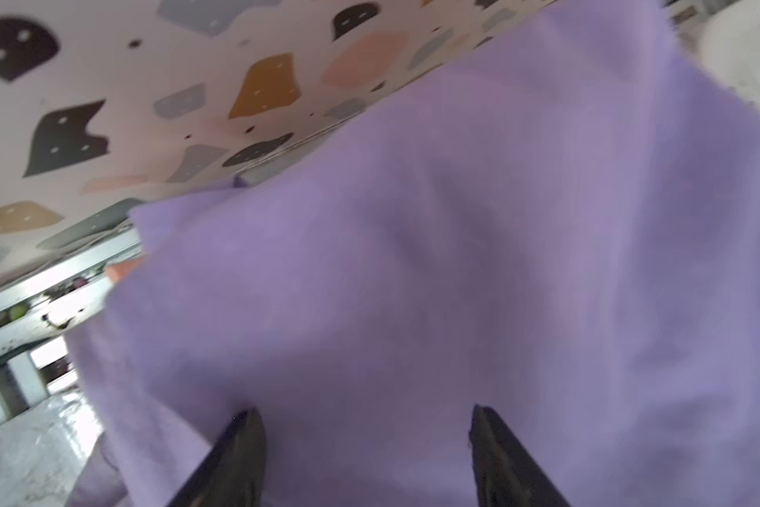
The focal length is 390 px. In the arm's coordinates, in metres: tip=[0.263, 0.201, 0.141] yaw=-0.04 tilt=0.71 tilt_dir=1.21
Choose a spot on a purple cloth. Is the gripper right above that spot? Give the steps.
Purple cloth: at (583, 158)
Spot straight below the gripper: (355, 424)
Error right in the picture ≈ 0.070 m
Error up in the picture ≈ 0.069 m
Picture right, in the arm's axes = (cos(yaw), sin(yaw)) = (cos(-0.04), sin(-0.04)) = (0.999, -0.040)
Picture up, in the arm's axes = (-sin(yaw), cos(yaw)) = (0.040, 0.999)
Move = error right × picture right + error up × picture up = 0.070 × (0.999, -0.040) + 0.069 × (0.040, 0.999) = (0.073, 0.066) m
New position = tip + move = (0.263, 0.201) + (0.073, 0.066) = (0.336, 0.267) m
Distance to move = √(0.073² + 0.066²) = 0.098 m
Lined up (within 0.02 m)? 0.098 ≥ 0.02, so no
